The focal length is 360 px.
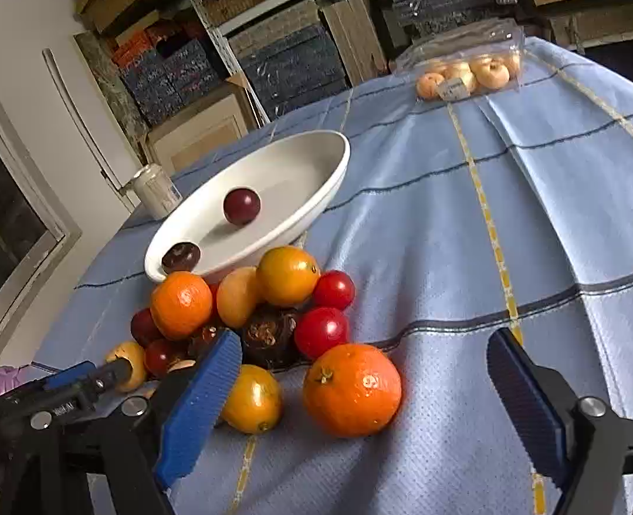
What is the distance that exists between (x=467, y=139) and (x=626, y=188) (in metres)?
0.172

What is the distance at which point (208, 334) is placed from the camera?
23.4 centimetres

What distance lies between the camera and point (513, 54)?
0.362 metres

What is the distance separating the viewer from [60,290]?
117.2cm

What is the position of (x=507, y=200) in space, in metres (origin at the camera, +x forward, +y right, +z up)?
(0.230, 0.136, 0.040)

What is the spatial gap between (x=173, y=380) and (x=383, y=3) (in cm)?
150.7

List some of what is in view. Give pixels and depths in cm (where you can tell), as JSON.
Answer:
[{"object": "lone orange", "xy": [354, 390], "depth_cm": 14.7}, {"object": "dish", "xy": [310, 181]}]

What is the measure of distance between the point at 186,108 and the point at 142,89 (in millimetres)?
364

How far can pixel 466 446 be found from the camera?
0.133m

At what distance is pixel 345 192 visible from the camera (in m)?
0.342

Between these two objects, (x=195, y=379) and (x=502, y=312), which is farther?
(x=502, y=312)

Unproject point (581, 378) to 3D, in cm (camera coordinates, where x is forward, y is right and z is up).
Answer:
(12.3, 11.6, -5.7)

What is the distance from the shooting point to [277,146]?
46.3 cm

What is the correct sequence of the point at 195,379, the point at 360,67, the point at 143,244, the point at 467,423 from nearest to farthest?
the point at 195,379, the point at 467,423, the point at 143,244, the point at 360,67

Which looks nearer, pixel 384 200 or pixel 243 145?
pixel 384 200

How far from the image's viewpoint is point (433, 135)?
1.163 feet

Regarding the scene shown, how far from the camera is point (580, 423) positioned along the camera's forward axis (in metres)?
0.058

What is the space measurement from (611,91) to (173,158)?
166.6cm
